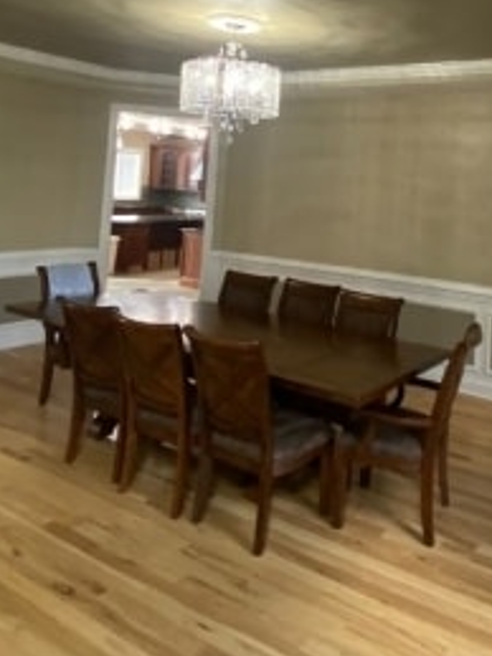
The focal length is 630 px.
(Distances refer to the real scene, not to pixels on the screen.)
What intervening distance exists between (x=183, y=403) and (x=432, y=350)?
4.21 feet

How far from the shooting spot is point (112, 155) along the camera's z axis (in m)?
6.04

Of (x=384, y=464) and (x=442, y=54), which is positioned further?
(x=442, y=54)

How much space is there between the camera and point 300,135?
5377mm

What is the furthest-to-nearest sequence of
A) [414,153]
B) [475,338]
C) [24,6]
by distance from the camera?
[414,153]
[24,6]
[475,338]

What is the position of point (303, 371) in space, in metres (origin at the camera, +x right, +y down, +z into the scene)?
(0.27, 0.16, 2.94)

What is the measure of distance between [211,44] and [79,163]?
2.28 meters

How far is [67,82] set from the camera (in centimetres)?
545

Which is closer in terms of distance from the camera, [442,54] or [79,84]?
[442,54]

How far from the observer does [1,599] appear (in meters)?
2.72

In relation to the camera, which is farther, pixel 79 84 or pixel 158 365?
pixel 79 84

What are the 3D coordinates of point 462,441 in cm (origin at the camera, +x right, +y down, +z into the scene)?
(133, 66, 393)

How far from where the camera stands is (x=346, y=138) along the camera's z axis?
5101mm

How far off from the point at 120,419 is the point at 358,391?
4.27ft

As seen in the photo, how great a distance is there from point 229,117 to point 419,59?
1.37 metres

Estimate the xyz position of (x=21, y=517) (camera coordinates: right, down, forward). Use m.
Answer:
(-0.91, 0.74, 3.23)

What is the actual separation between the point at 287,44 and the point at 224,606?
304cm

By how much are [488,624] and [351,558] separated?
1.95 ft

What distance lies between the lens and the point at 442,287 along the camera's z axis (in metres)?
4.79

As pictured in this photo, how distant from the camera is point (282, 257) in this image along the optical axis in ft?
18.8

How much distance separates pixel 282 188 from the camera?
560 cm

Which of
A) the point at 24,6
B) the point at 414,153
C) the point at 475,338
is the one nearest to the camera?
the point at 475,338

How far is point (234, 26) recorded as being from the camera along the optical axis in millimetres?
3372
